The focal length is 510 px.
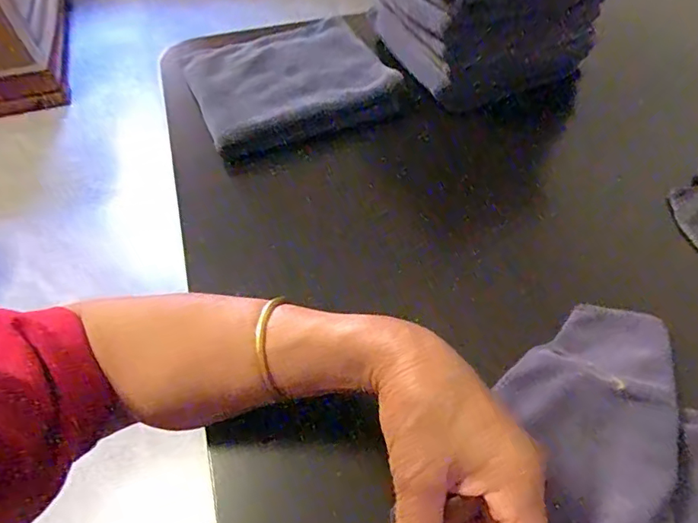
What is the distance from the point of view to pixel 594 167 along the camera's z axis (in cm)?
108.3

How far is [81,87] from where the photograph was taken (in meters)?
2.145

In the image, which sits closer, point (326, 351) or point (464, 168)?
point (326, 351)

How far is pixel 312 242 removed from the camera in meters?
0.609

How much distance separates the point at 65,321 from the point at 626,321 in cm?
35.2

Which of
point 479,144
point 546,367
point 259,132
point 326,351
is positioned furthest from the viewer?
point 479,144

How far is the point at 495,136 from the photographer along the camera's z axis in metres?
0.578

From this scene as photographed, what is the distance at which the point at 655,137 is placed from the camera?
1.016 metres

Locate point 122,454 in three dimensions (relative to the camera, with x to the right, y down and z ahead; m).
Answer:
(-0.485, 0.422, 1.126)

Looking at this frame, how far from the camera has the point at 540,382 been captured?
289 millimetres

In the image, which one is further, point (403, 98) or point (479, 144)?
point (479, 144)

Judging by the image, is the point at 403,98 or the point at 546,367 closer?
the point at 546,367

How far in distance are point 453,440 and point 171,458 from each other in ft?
3.474

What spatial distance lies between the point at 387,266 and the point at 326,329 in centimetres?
41.9

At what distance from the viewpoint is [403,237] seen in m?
0.648

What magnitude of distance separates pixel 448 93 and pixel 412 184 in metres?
0.108

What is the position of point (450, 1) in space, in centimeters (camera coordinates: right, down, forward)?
(8.8, -21.9, 44.6)

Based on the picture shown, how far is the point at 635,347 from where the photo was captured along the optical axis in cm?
31.5

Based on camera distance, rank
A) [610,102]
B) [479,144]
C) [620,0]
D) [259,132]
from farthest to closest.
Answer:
[610,102], [620,0], [479,144], [259,132]

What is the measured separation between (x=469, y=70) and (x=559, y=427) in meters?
0.363

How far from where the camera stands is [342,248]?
626 millimetres

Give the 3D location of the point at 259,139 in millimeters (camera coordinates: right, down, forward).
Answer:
(-80, -111, 494)

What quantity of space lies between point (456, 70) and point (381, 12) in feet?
0.439
